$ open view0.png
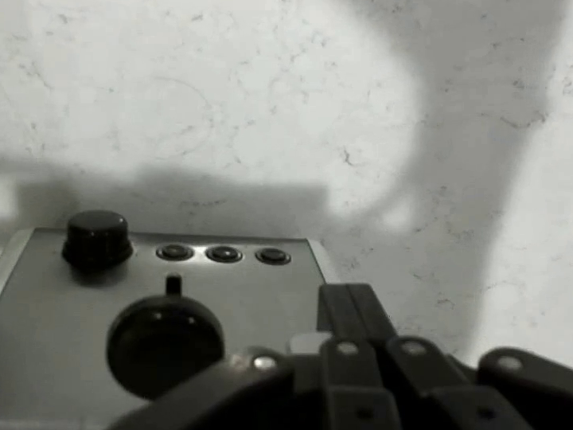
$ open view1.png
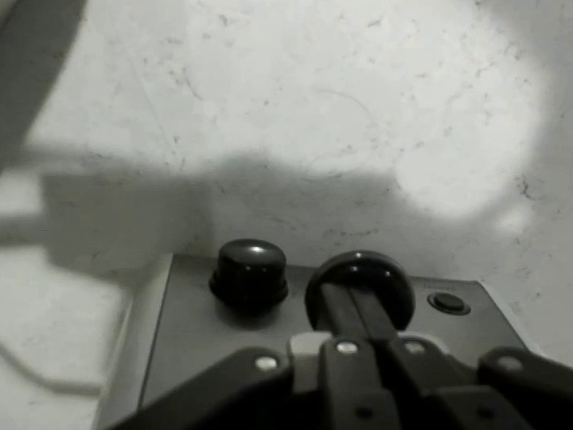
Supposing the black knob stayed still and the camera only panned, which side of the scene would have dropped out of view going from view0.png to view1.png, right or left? right
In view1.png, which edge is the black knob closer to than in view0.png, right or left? right
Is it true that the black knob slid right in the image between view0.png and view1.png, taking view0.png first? yes
